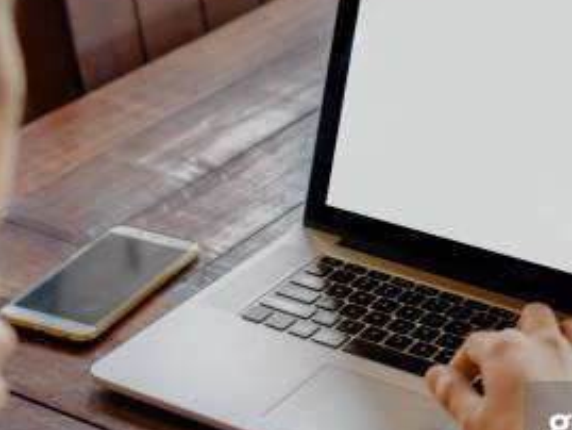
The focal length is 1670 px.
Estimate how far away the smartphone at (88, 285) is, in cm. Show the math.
Edge pixels: (1, 313), (199, 248)
True size across the view ~ 16.6 cm
Size in pixels = sqrt((199 - 1)**2 + (313 - 248)**2) = 208 px
Depth = focal length * true size / size in pixels = 1670 * 16.6 / 208 = 133.3 cm
